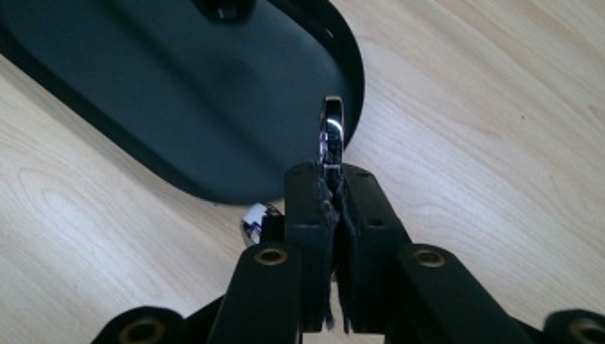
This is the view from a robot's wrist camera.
<question>Please verify whether the lens is less than 190 mm from the spot at x=13, y=90.</question>
<answer>no</answer>
<question>What distance is the spot at x=512, y=178 from the camera at, in mm? Roughly is fine.</question>
<answer>From the look of it, the spot at x=512, y=178 is 275 mm from the camera.</answer>
<question>What's the depth to the spot at x=90, y=60, in mm? Roughly is fine.</question>
<answer>Measured from the camera, the spot at x=90, y=60 is 263 mm away.</answer>
<question>What is the depth value of the spot at x=426, y=181, in mm? Roughly is fine.</question>
<answer>The picture puts the spot at x=426, y=181 at a depth of 269 mm.</answer>
<question>The spot at x=34, y=224 is how far from the camera, in mm? Roughly is fine.</question>
<answer>The picture puts the spot at x=34, y=224 at a depth of 246 mm.</answer>
<question>Distance from camera to the spot at x=45, y=60: does it exceed 330 mm?</question>
<answer>no</answer>
